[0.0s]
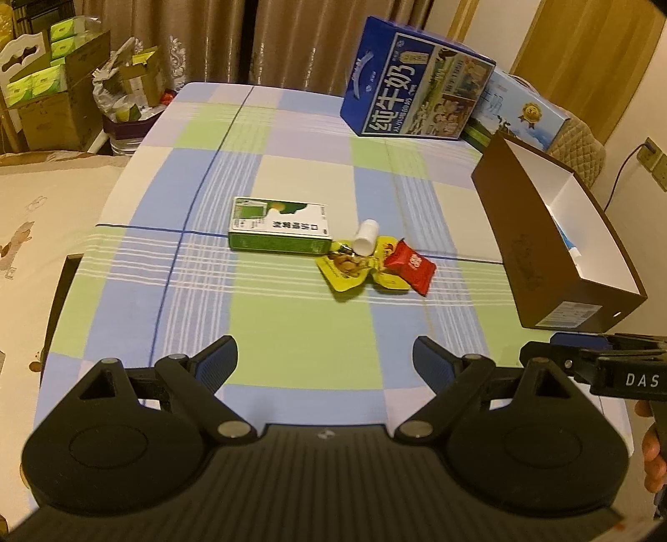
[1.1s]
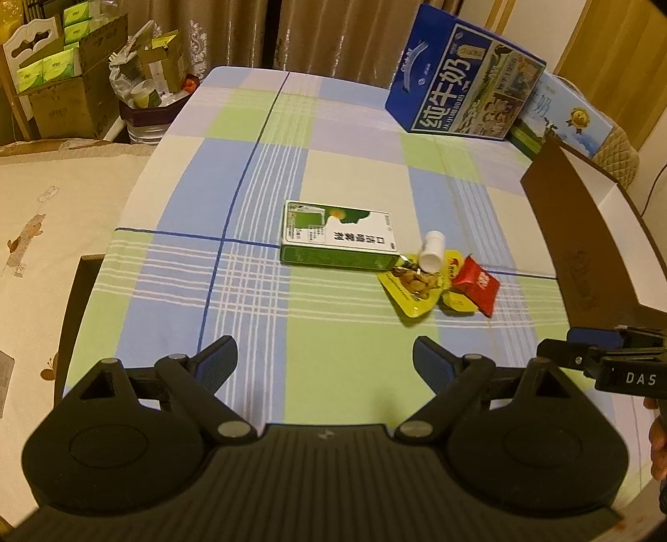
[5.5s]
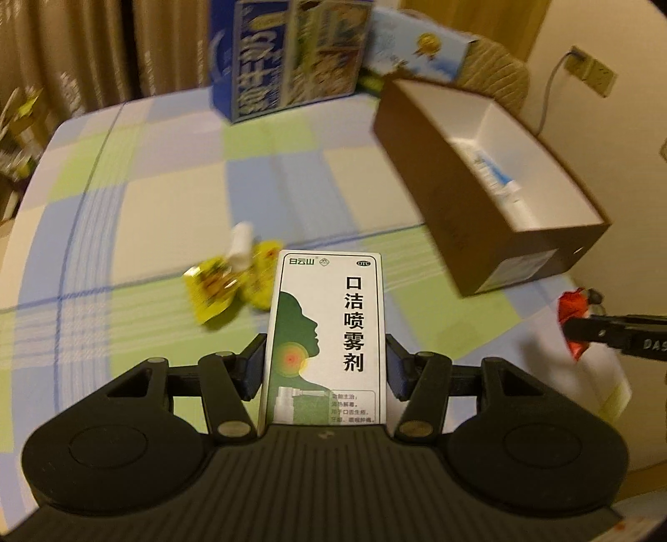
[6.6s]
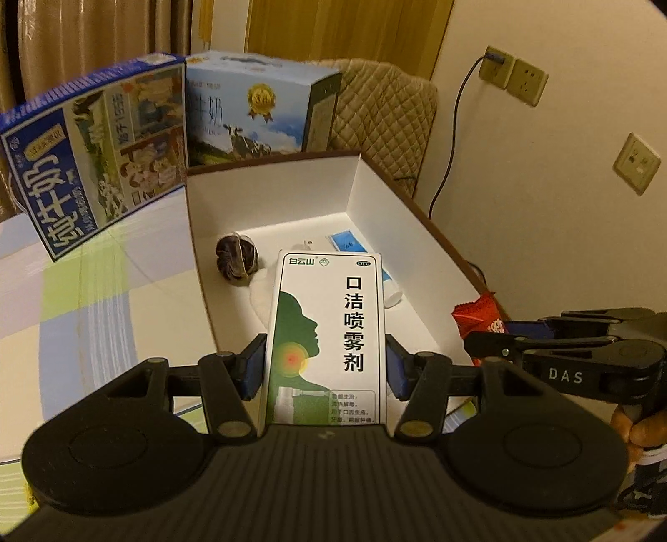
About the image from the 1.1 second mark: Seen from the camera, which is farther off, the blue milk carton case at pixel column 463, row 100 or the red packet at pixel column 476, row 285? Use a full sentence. Between the blue milk carton case at pixel column 463, row 100 and the red packet at pixel column 476, row 285, the one lying at greater depth is the blue milk carton case.
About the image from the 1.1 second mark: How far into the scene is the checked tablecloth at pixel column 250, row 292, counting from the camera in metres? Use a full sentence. The checked tablecloth at pixel column 250, row 292 has a depth from the camera of 0.28 metres.
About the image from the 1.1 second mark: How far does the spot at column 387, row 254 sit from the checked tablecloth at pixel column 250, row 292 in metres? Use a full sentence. The real-world distance between the checked tablecloth at pixel column 250, row 292 and the spot at column 387, row 254 is approximately 0.13 metres.
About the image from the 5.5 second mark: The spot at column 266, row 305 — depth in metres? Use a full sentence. From the lens, the spot at column 266, row 305 is about 0.29 metres away.
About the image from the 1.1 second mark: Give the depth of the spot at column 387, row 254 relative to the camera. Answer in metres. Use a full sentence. The z-distance from the camera to the spot at column 387, row 254 is 0.29 metres.
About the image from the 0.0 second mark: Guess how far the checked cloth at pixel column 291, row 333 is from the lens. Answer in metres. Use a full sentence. Measured from the camera, the checked cloth at pixel column 291, row 333 is 0.30 metres away.
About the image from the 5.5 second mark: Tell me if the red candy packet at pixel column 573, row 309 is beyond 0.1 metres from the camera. yes
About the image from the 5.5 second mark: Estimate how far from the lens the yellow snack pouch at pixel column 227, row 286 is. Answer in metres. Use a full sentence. By my estimate, the yellow snack pouch at pixel column 227, row 286 is 0.28 metres from the camera.
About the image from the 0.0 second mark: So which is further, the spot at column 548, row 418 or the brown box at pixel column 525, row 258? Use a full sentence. Comparing the brown box at pixel column 525, row 258 and the spot at column 548, row 418, the more distant object is the brown box at pixel column 525, row 258.
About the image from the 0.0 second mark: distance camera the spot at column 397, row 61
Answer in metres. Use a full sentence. The spot at column 397, row 61 is at a depth of 0.44 metres.
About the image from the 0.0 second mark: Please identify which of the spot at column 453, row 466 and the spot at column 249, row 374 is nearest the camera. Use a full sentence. Of the spot at column 453, row 466 and the spot at column 249, row 374, the camera is closer to the spot at column 453, row 466.
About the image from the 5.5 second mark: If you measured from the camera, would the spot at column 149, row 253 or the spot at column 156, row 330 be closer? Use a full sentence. Comparing how far the spot at column 149, row 253 and the spot at column 156, row 330 are from the camera, the nearer is the spot at column 156, row 330.
